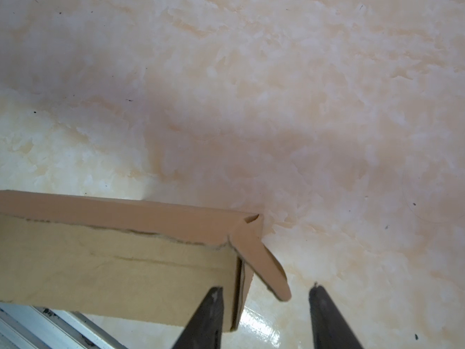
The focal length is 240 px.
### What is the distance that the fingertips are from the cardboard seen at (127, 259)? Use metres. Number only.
0.087

